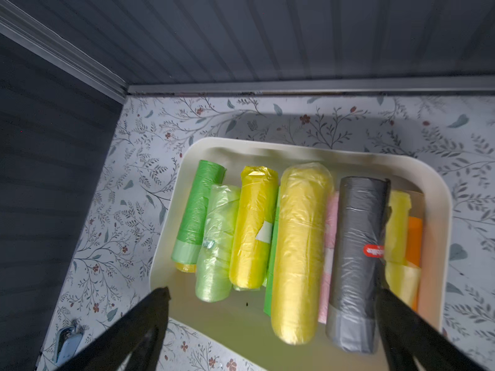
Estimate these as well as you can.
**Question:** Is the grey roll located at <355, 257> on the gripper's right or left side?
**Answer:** Right for the grey roll located at <355, 257>.

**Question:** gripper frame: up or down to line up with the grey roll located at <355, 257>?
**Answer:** You'd move down.

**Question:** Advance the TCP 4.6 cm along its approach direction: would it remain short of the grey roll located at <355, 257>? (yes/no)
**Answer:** Yes

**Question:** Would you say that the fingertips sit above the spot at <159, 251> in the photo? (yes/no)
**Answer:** No.

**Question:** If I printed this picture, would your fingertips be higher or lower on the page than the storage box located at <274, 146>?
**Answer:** The fingertips are lower in the picture.

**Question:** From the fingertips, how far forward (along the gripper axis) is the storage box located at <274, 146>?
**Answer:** 22.6 cm forward.

